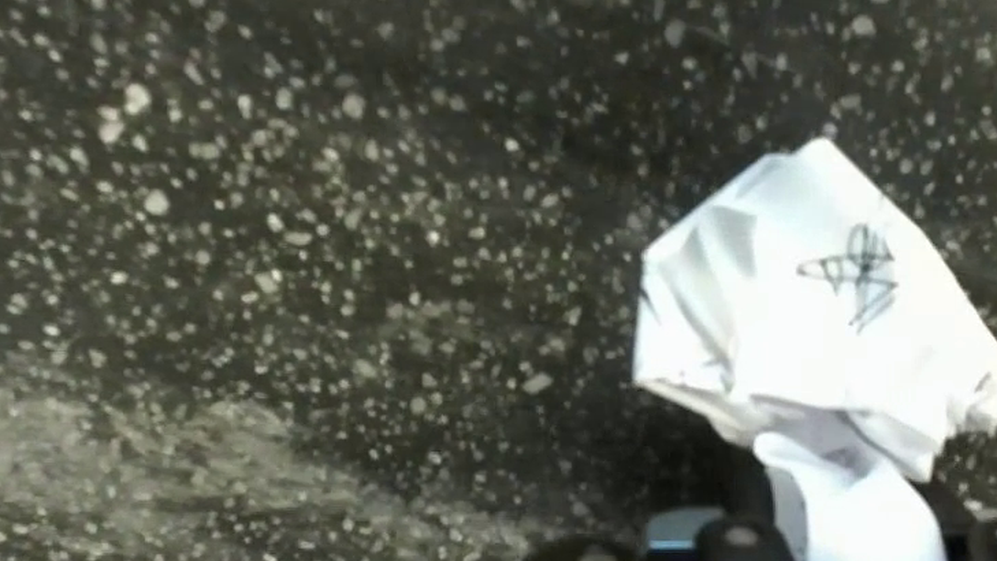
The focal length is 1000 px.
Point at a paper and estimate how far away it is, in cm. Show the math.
Position in the image: (818, 342)
Endpoints: (775, 496), (989, 333)
Size in pixels = √((989 − 775)² + (496 − 333)²) = 269 px
Physical size ≈ 4.1 cm
Depth = focal length × physical size / size in pixels = 1000 × 4.1 / 269 = 15.2 cm
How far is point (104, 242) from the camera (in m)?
0.16
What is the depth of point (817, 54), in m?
0.15
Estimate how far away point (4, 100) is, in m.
0.15
